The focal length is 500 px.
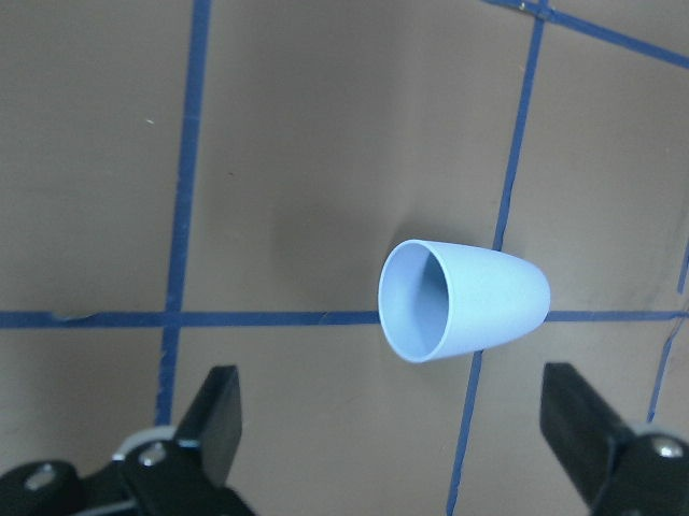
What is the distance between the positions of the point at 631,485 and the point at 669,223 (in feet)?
1.572

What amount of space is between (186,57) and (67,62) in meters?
0.061

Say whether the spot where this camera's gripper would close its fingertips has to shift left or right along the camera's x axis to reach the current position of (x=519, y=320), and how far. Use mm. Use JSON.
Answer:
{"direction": "right", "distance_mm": 99}

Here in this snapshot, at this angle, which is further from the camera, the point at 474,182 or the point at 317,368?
the point at 474,182

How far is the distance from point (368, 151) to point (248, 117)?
83 mm

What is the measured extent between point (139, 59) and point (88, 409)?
203mm

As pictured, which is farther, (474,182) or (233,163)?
(474,182)

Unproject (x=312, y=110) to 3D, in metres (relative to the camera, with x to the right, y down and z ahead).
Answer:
(-0.026, -0.093, 0.320)

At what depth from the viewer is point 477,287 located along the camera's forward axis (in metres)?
0.312

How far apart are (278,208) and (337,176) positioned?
0.045m

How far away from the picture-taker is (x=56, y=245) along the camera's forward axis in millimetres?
275

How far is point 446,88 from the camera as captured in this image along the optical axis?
35.6cm

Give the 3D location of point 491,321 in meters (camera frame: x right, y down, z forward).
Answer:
(0.087, 0.041, 0.318)

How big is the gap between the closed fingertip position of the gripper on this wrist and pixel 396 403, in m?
0.242

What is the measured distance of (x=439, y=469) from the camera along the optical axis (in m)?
0.419

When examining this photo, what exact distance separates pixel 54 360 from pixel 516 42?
1.227 ft

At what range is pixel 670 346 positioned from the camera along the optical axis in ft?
1.706

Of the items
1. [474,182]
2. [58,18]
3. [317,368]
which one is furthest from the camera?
[474,182]

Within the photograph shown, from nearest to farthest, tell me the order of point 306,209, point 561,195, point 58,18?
point 58,18
point 306,209
point 561,195

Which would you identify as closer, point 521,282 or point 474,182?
point 521,282

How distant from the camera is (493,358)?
0.421m

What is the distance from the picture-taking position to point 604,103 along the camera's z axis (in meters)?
0.420

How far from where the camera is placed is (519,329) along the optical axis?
1.117 ft

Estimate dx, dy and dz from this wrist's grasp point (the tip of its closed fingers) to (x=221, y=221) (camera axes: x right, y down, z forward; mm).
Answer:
(-92, -60, 149)

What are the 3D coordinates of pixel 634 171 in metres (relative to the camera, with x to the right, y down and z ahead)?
(0.252, -0.076, 0.450)

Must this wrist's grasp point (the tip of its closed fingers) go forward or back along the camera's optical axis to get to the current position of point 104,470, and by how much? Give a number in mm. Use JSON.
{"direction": "back", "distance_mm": 57}

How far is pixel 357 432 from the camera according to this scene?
0.378 m
